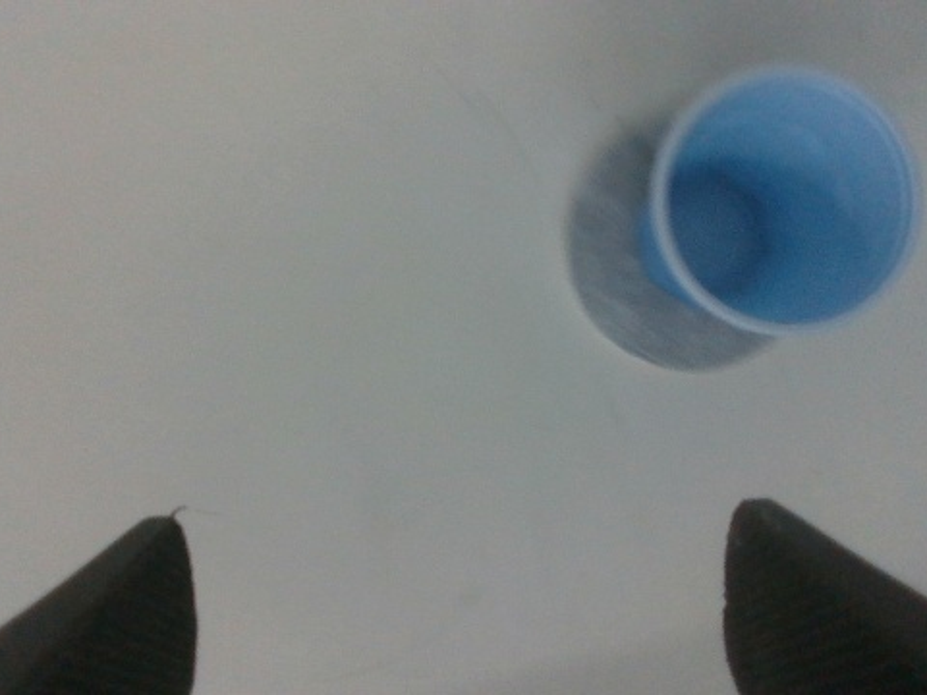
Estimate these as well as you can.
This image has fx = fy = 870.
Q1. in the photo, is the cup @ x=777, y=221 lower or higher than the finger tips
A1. higher

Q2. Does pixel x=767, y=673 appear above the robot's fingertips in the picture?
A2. no

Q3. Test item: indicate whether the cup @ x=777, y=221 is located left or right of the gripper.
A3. right

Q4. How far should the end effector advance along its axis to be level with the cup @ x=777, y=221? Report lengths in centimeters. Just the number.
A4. 18.7

